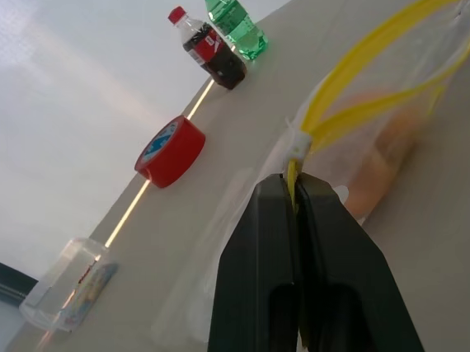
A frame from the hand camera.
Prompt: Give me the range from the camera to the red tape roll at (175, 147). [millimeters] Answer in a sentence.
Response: In camera coordinates, the red tape roll at (175, 147) has a depth of 470 mm.

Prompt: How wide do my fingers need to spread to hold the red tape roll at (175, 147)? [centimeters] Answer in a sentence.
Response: Measured across, the red tape roll at (175, 147) comes to 10.2 cm.

